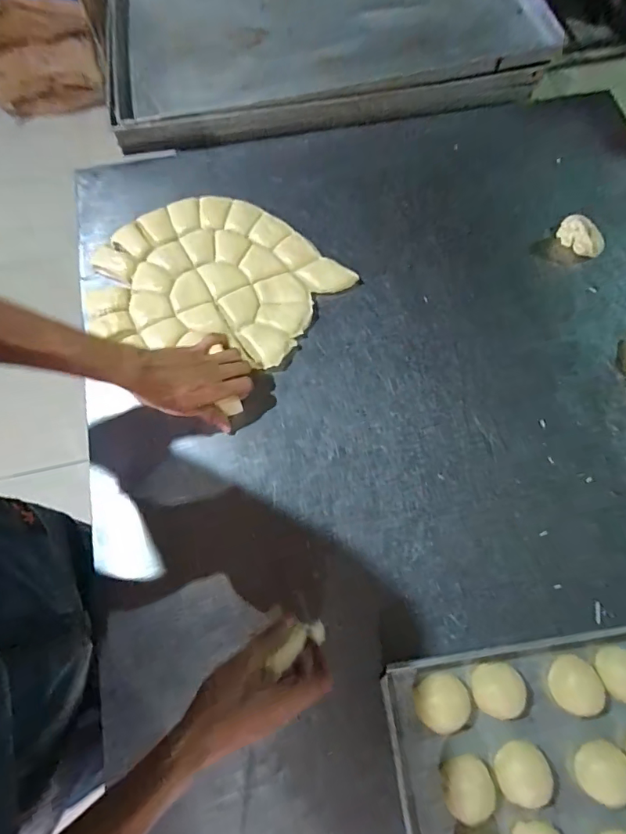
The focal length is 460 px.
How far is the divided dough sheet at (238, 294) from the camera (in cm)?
62.8
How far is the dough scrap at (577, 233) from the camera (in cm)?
66.1
